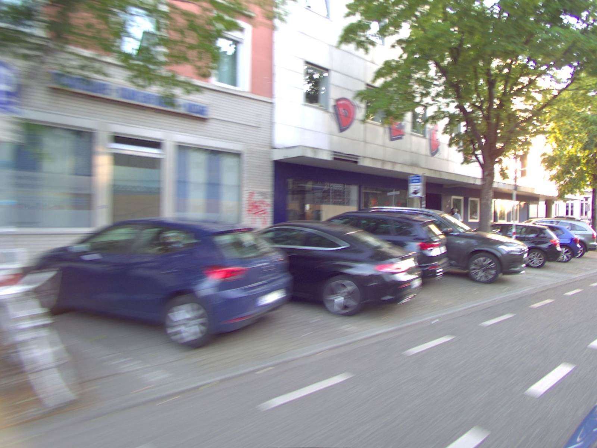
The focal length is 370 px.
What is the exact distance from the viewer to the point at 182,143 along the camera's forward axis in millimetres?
10308

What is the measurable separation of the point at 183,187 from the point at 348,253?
6243 millimetres

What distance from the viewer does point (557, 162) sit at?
17577 mm

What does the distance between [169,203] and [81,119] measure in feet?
8.94

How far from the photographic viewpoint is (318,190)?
16907mm

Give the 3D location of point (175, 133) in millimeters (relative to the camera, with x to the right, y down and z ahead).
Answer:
(-3342, -2375, 10153)

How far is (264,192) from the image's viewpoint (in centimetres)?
1191

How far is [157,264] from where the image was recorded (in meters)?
4.54

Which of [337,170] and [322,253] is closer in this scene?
[322,253]

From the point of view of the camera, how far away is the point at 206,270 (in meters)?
4.33

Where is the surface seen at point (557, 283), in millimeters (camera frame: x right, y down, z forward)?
(6628, 1471, 9267)

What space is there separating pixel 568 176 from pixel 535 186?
2336 mm

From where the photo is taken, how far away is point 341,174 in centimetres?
1397

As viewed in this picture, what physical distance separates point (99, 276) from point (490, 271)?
8.41 m

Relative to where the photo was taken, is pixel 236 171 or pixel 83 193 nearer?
pixel 83 193

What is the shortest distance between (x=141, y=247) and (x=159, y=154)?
18.6ft

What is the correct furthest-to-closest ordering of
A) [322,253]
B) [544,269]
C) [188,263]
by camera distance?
[544,269]
[322,253]
[188,263]

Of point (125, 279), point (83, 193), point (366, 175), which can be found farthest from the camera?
point (366, 175)

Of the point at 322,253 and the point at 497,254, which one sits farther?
the point at 497,254

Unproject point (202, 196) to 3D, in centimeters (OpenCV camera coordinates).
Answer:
(-279, -77, 1083)

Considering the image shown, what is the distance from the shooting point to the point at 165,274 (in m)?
4.49

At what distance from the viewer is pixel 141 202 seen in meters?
9.67

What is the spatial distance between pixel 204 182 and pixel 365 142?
688cm
